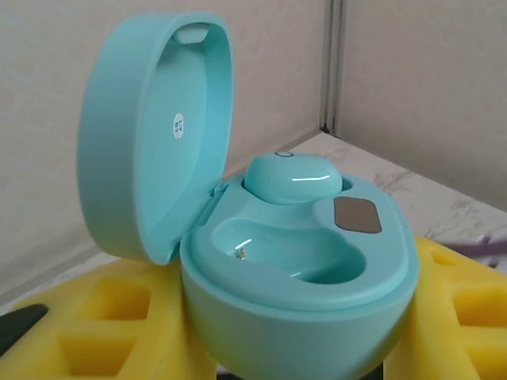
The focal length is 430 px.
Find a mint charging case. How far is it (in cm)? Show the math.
Position in the image: (299, 288)
Edges: (95, 64), (379, 363)
Span in pixels = sqrt((379 - 95)^2 + (363 - 64)^2) = 412 px
Physical span: about 6.2 cm
Distance = focal length * physical span / span in pixels = 430 * 6.2 / 412 = 6.5 cm
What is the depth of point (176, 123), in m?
0.091
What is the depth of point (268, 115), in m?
0.896
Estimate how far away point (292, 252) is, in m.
0.076
